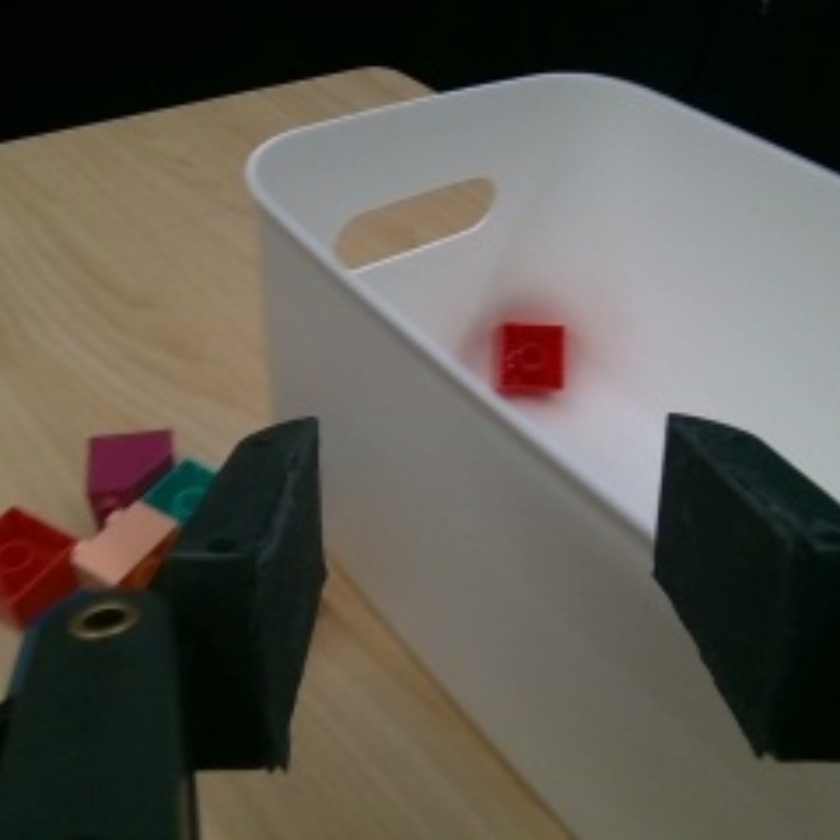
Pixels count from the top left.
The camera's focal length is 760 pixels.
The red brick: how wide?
Roughly 3.4 centimeters

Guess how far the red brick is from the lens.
Roughly 37.1 centimeters

